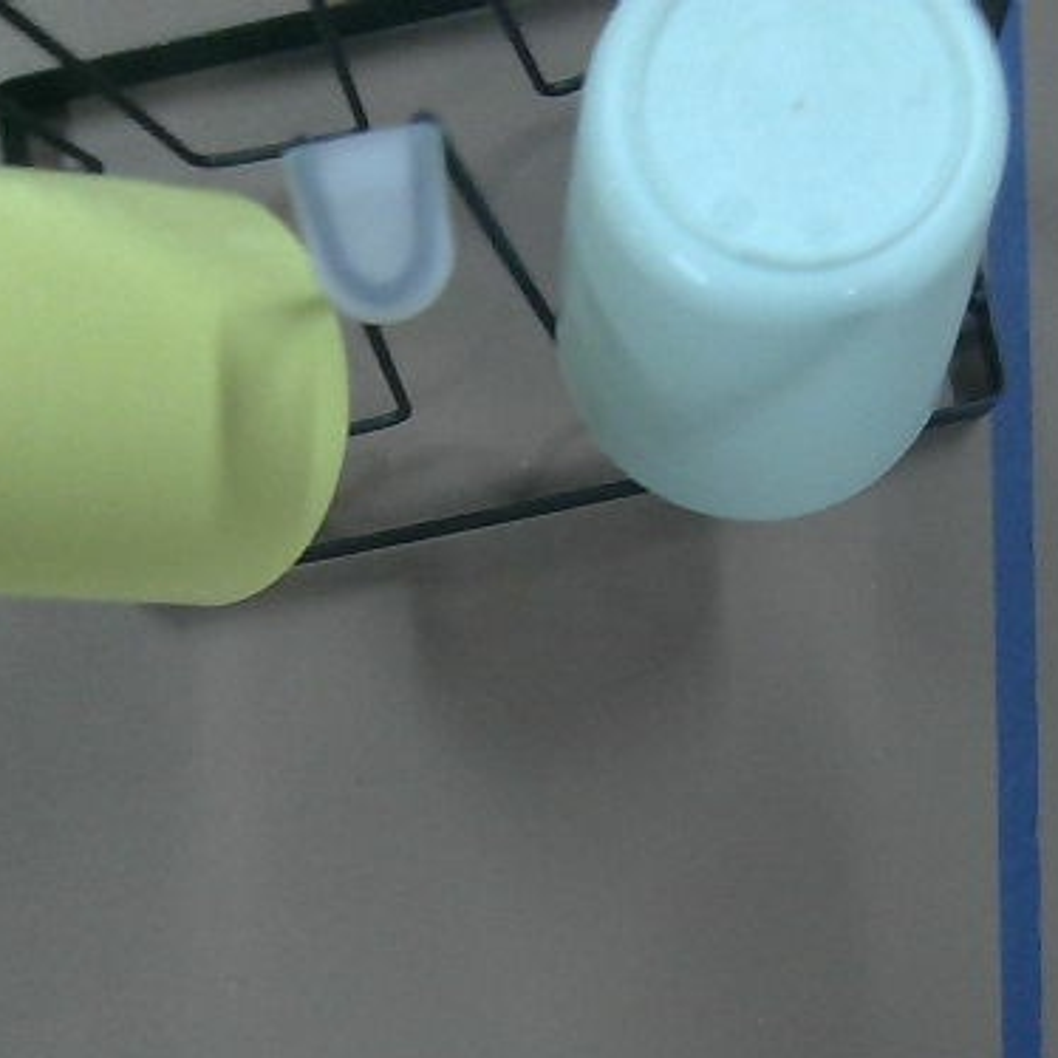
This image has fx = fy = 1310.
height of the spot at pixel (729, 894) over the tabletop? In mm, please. 0 millimeters.
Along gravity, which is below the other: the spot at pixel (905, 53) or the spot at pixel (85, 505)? The spot at pixel (85, 505).
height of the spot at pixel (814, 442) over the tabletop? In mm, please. 120 millimeters.
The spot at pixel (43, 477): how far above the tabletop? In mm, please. 139 millimeters.
